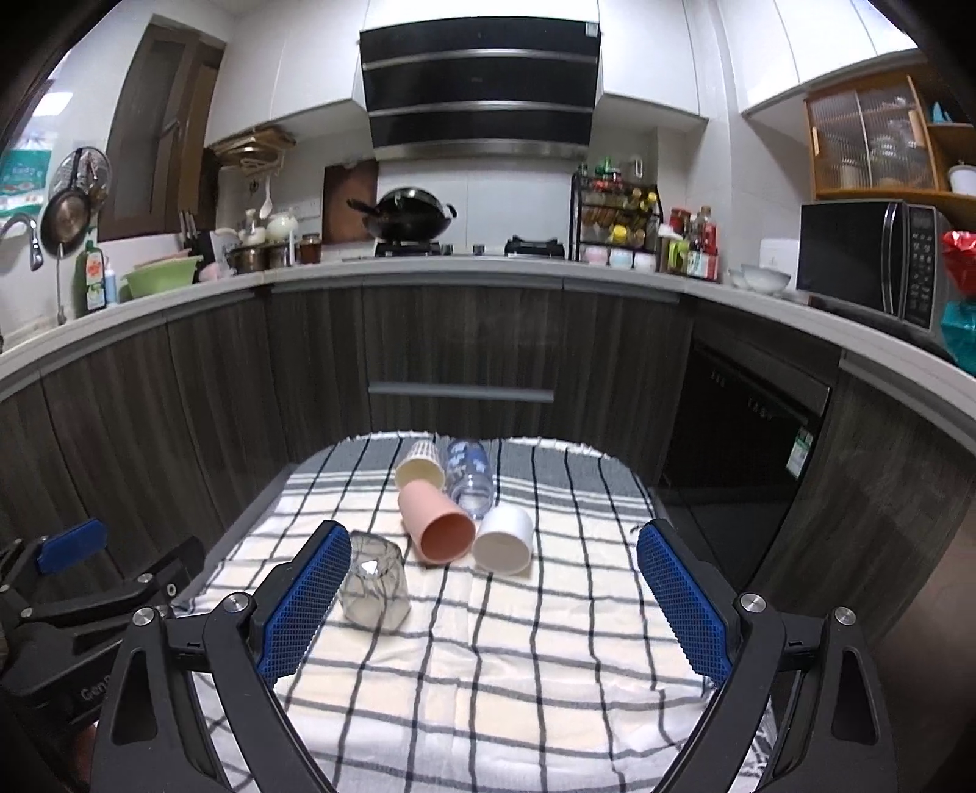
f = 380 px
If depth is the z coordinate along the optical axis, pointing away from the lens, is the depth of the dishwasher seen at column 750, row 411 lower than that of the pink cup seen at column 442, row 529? no
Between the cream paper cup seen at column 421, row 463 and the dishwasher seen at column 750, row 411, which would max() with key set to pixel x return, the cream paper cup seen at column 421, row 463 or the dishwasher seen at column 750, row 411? the dishwasher
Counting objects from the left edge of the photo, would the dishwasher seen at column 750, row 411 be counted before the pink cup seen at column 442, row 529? no
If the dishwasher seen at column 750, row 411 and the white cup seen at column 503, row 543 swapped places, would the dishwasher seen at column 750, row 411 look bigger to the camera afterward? yes
